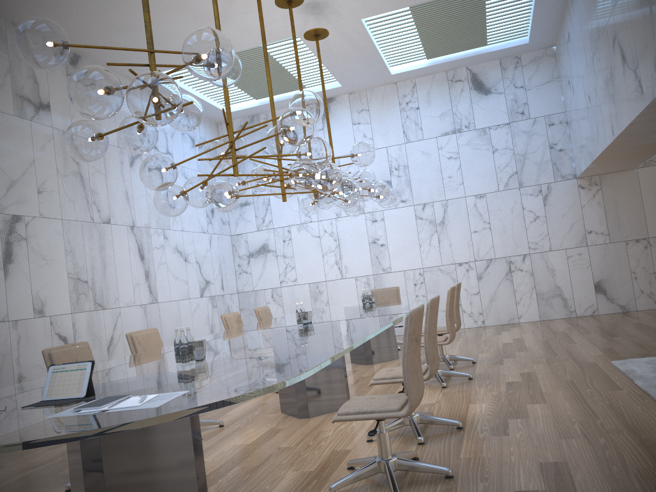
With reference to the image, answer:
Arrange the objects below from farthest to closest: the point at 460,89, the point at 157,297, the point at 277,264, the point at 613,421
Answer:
the point at 277,264 → the point at 460,89 → the point at 157,297 → the point at 613,421

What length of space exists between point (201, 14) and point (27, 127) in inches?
105

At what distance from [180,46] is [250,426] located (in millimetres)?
5890

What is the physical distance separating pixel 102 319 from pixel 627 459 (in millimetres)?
6836

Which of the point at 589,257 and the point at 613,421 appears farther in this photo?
the point at 589,257

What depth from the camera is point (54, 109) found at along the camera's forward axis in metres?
7.69

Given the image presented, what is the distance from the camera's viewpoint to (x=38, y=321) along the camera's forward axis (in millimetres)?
6890

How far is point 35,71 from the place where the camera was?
7.46m

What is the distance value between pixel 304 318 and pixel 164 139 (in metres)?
6.12

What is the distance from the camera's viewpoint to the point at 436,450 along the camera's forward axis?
12.4 feet

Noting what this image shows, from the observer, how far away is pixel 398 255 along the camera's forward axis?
11272mm

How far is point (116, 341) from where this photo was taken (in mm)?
8225

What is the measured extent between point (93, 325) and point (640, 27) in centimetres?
735

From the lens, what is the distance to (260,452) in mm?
4298

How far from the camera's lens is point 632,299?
10.1 metres

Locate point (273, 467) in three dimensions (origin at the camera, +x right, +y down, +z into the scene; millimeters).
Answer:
(-370, 1517, 3882)

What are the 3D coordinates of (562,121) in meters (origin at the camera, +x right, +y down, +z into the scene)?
(4.33, -2.30, 10.47)

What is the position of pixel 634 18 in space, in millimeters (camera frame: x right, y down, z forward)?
(2980, -2208, 5522)

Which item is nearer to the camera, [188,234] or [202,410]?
[202,410]

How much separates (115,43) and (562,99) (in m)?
7.74

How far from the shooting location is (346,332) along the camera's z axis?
4.08m

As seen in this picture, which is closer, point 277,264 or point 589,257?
point 589,257

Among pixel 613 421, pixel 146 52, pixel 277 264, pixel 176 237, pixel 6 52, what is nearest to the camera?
pixel 613 421
